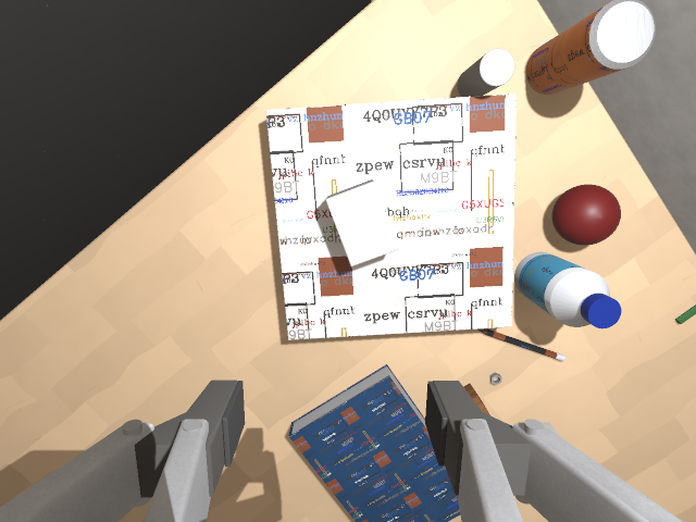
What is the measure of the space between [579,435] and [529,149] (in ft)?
1.247

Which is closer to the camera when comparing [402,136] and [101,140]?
[402,136]

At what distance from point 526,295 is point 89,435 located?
1.921 feet

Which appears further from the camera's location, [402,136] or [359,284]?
[359,284]

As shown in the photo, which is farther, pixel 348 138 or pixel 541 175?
pixel 541 175

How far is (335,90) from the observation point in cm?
47.7

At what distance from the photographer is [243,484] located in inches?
22.98

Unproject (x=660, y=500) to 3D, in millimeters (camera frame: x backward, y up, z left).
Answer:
(-590, -330, -430)

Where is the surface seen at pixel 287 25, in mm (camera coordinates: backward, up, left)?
(-777, 427, 109)

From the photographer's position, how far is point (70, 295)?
52.7 cm

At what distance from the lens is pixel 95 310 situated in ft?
1.742

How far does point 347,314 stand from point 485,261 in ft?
0.534

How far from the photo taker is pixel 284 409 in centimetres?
56.0

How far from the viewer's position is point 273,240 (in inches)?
20.18

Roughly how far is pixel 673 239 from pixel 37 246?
1.080 metres

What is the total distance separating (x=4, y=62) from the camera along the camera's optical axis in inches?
15.35

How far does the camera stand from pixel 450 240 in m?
0.464
